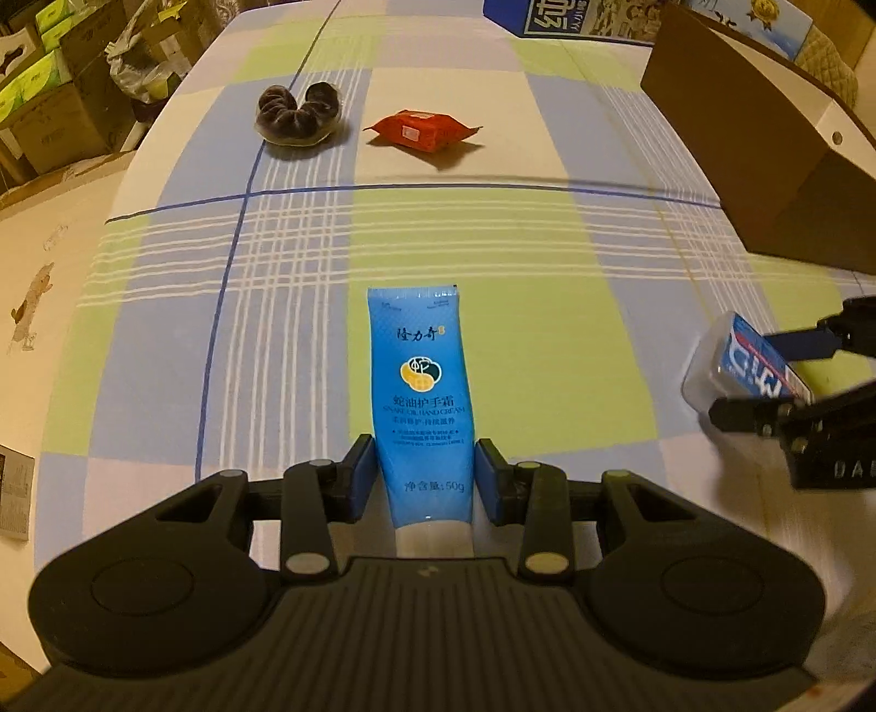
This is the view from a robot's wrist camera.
Operator: What's your best estimate of how long the blue hand cream tube is (metres)?
Robot: 0.092 meters.
Operator: The blue hand cream tube width (metres)?
Robot: 0.038 meters.
Operator: Where along the depth axis is the checked tablecloth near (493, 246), counting from the camera (metres)?
Robot: 0.224 meters.
Operator: How far does the camera sit from the blue hand cream tube (metres)?
Robot: 0.154 meters.
Operator: What's the range from the camera to the red sachet (metres)?
Robot: 0.234 meters.
